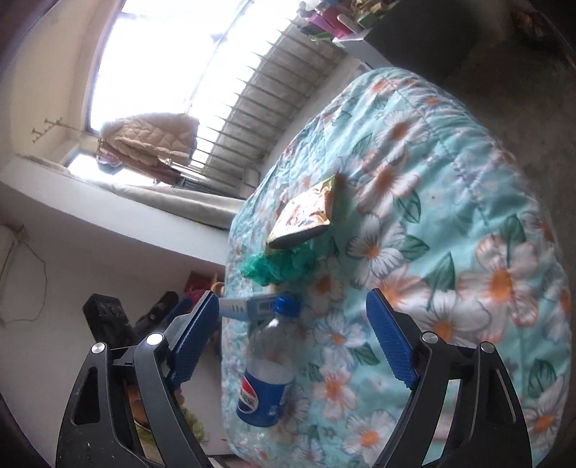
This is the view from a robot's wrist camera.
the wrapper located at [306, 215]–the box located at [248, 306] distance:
5.2 inches
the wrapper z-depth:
10.4 inches
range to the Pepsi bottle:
9.2 inches
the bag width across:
1.8 inches
